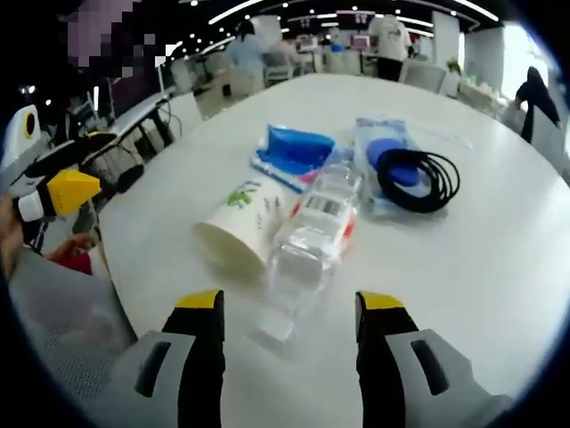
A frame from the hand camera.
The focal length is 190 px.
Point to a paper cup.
<235, 236>
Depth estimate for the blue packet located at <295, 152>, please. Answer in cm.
26.2 centimetres.
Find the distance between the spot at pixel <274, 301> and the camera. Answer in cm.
Approximately 14.9 centimetres.
